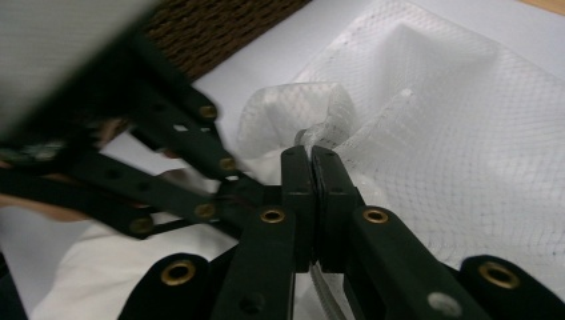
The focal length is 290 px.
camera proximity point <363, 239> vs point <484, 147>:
point <363, 239>
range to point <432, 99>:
0.237m
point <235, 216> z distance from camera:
0.123m
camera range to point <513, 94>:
0.236m
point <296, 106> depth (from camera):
0.204m
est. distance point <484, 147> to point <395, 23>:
0.155m
